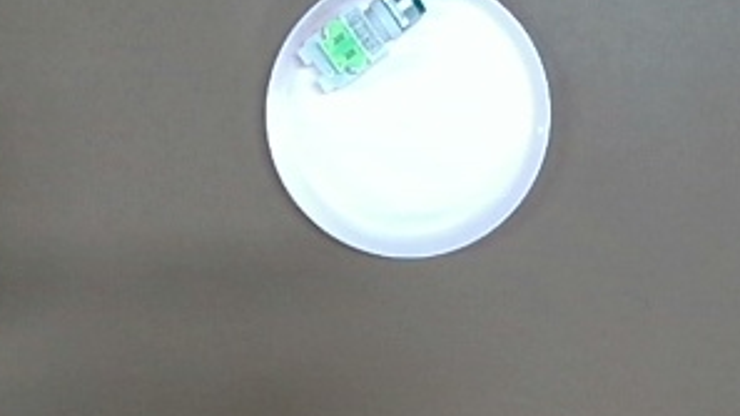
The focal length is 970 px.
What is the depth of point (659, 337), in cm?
67.2
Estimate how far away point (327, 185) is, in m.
0.647
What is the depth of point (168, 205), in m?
0.655
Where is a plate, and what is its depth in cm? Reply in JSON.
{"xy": [409, 160], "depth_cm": 64.6}
